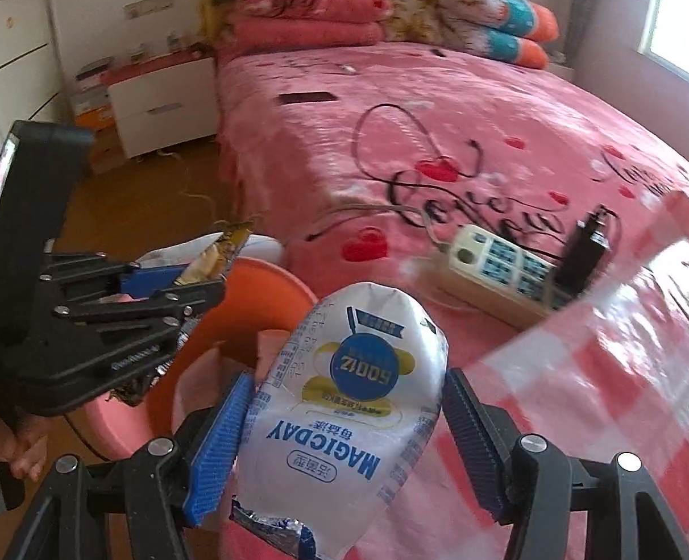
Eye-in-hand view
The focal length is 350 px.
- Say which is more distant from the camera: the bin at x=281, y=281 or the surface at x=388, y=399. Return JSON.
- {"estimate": "bin at x=281, y=281"}
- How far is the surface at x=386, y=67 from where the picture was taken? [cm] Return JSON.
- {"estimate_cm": 103.3}
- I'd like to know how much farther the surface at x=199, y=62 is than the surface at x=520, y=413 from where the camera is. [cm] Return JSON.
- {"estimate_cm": 106.1}
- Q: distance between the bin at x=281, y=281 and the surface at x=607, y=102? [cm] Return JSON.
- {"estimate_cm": 287.5}
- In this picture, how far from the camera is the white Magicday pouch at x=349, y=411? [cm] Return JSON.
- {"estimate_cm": 9.8}
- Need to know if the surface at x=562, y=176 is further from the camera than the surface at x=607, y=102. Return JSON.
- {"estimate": false}
